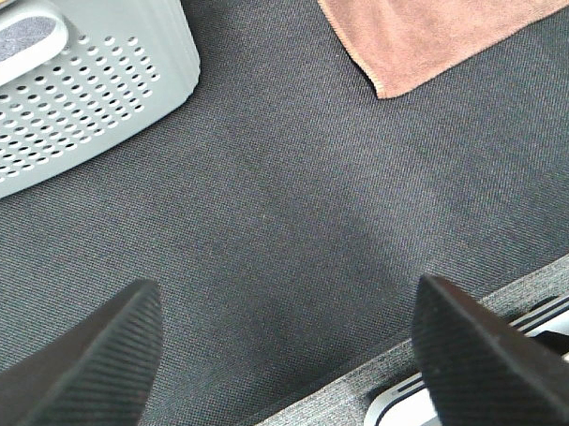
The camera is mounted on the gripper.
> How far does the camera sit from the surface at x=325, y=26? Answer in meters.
Roughly 0.355m
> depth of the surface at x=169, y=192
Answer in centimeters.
Roughly 33.1cm
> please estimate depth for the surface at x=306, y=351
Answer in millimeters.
Roughly 300mm
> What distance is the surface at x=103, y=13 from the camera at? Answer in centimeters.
Roughly 22.3cm
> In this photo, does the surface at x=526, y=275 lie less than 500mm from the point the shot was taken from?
Yes
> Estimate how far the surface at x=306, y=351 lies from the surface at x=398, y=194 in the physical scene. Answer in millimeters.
Roughly 122mm
